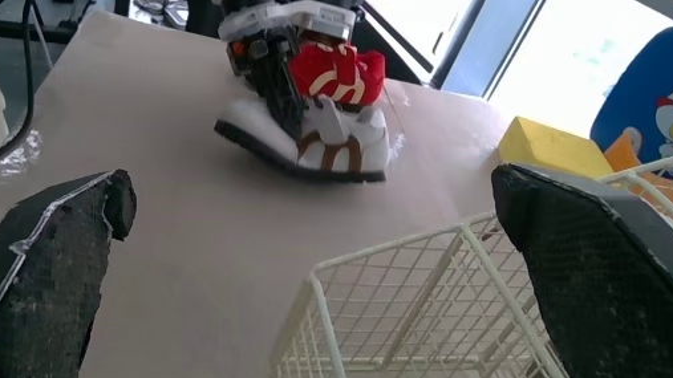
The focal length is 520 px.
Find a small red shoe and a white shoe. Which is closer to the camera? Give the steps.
Small red shoe: at (339, 73), depth ≈ 54.6 cm
White shoe: at (341, 147), depth ≈ 45.0 cm
Compare the depths: 45.0 < 54.6
Closer: white shoe
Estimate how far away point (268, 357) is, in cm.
31.4
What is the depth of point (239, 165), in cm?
46.6
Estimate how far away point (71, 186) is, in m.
0.088
